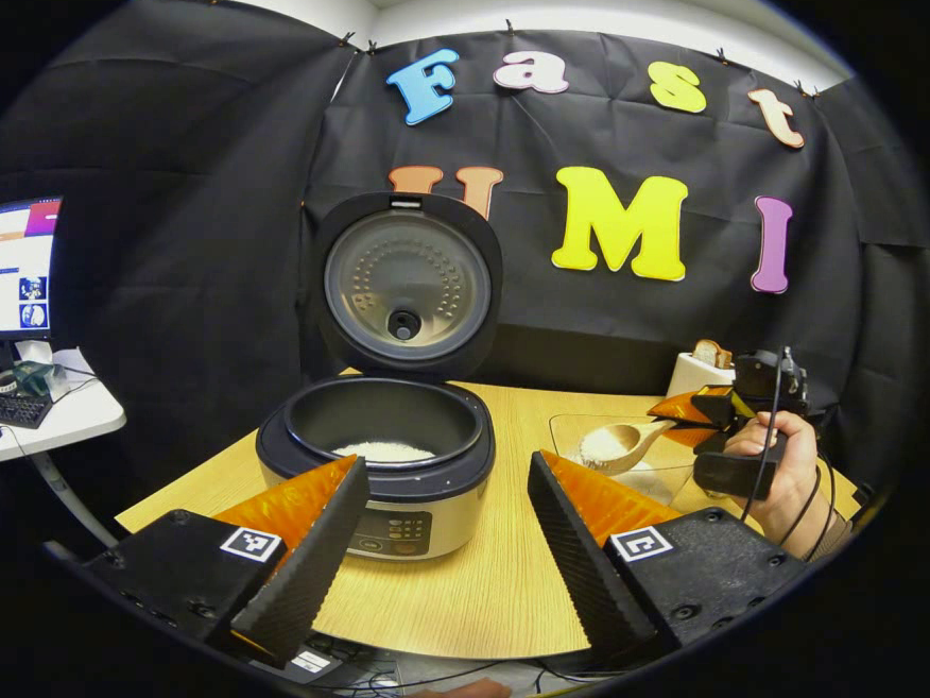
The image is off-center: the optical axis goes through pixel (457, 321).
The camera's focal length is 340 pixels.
Q1. Tell me the coordinates of the rice cooker in the camera's frame of reference, where the axes are x right, y down, z forward, in m.
A1. [-0.060, -0.023, 0.381]

Q2. Estimate where the lid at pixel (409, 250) is relative to the camera in 3D, returning x, y, z in m with axes x right, y down, z forward.
A2. [-0.051, -0.084, 0.353]

